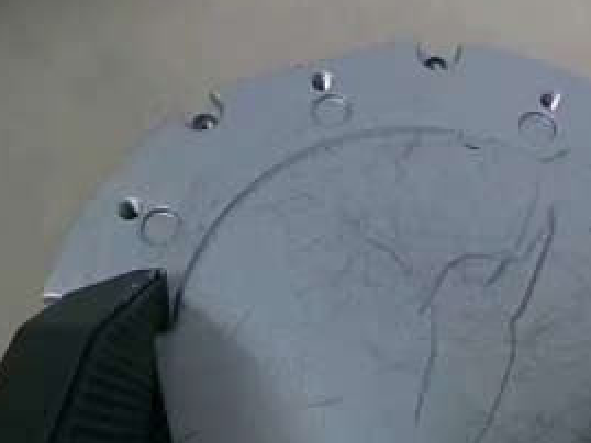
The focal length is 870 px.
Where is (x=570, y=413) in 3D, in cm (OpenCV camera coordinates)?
(2.9, 2.0, 9.0)

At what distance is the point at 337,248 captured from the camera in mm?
99

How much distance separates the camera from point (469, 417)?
0.090 meters

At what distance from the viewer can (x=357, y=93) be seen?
110 mm

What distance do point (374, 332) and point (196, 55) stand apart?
0.073 metres

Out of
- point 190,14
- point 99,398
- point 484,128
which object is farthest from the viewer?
point 190,14

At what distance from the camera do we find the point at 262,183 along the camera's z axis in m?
0.104

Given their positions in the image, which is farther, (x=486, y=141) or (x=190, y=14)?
(x=190, y=14)

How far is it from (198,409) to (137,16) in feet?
0.276

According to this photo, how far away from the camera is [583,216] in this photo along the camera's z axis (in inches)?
3.92

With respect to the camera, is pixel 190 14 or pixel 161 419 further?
pixel 190 14

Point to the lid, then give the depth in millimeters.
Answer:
(422, 356), 93 millimeters

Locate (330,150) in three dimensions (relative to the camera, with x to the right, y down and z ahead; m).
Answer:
(0.004, -0.009, 0.105)

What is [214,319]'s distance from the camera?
97 mm

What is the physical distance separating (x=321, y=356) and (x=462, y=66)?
4.4 cm

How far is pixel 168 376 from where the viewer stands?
94 mm

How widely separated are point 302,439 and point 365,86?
4.6 cm

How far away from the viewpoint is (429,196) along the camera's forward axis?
10.1 cm
